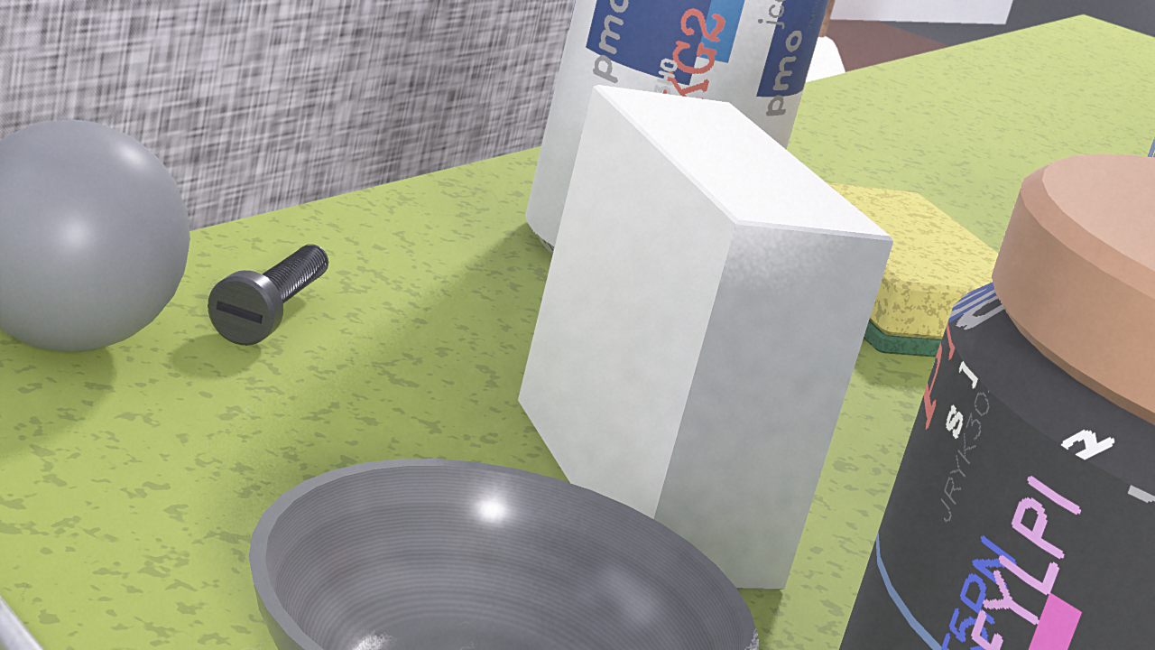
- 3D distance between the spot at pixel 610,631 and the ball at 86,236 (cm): 15.4
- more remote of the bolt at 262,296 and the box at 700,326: bolt
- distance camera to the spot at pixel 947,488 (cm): 21.0
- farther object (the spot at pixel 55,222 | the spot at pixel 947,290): spot at pixel 947,290
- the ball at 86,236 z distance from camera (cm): 42.3
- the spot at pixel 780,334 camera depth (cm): 39.4
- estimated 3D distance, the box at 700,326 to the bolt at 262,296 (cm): 13.7
